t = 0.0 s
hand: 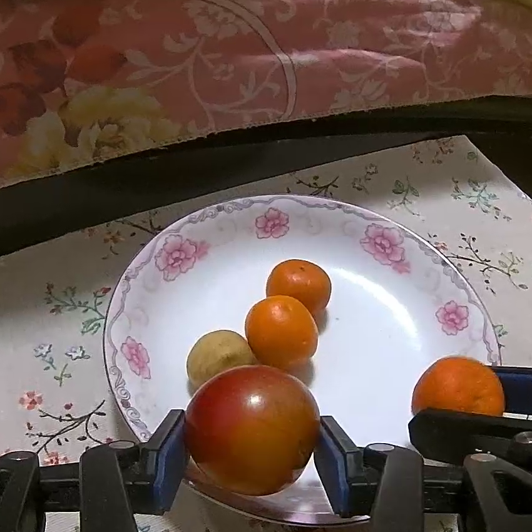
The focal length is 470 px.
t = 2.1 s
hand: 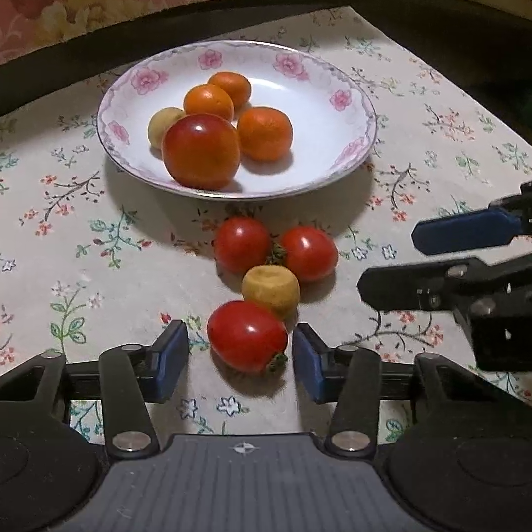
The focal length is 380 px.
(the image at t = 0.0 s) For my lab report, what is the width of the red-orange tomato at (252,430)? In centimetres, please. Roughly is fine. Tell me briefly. 4cm, roughly.
